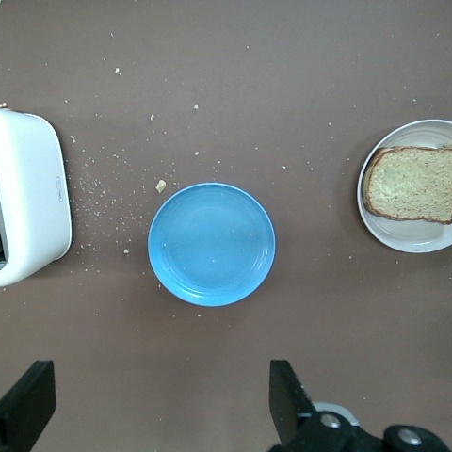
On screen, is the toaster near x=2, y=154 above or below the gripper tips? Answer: above
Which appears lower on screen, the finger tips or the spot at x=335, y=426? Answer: the spot at x=335, y=426
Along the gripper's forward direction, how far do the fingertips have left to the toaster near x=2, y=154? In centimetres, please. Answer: roughly 26.8cm
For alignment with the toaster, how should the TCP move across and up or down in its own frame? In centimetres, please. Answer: 20.4cm left, 12.6cm up
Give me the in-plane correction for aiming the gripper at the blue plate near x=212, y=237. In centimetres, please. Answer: 5.0cm right, 1.3cm up
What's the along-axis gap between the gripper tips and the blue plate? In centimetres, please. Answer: roughly 42.4cm
